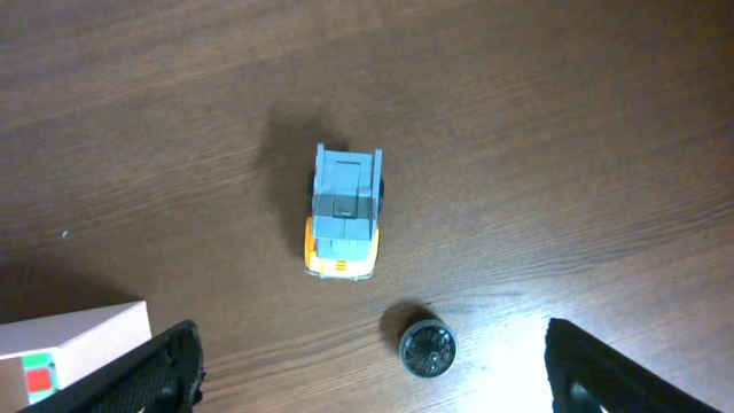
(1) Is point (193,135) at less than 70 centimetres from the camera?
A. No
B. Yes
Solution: B
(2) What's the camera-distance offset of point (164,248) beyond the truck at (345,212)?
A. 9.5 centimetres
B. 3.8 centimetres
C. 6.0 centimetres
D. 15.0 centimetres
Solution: C
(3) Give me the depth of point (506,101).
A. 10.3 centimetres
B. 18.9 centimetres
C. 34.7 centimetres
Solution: C
